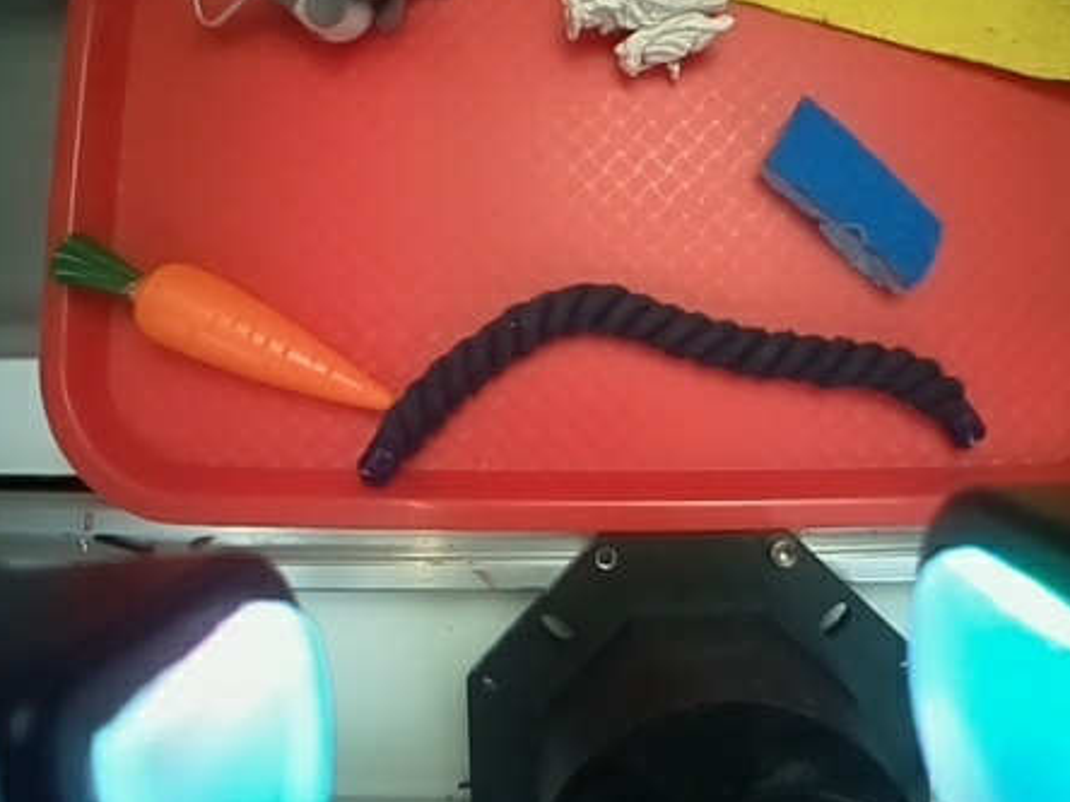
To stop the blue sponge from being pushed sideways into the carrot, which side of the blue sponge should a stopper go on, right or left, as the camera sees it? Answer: left
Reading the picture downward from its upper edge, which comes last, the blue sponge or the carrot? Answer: the carrot
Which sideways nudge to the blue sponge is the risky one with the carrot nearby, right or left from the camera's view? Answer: left
